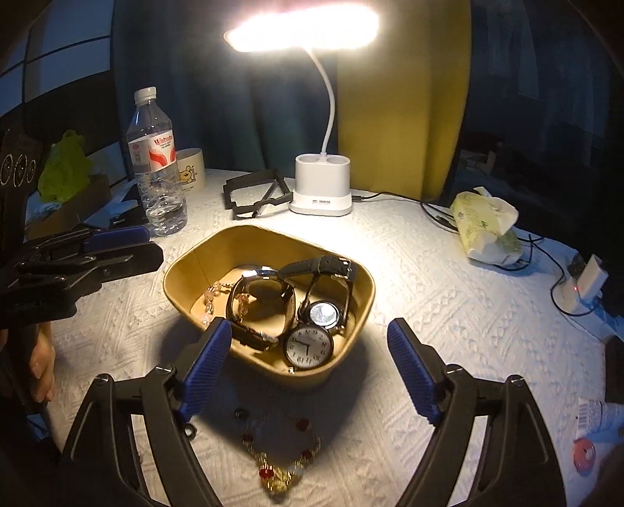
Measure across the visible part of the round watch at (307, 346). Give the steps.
True size ~ 3.9 cm
Edges: (283, 346), (333, 346)
Apparent size = 333 - 283 = 50 px
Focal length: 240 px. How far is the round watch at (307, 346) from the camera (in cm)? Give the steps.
Depth = focal length * true size / apparent size = 240 * 3.9 / 50 = 18.7 cm
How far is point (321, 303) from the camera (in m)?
0.214
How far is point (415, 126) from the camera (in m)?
0.314
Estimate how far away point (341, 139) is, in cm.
39.6
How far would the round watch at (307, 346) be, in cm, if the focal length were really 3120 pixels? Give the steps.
Depth = focal length * true size / apparent size = 3120 * 3.9 / 50 = 243.4 cm
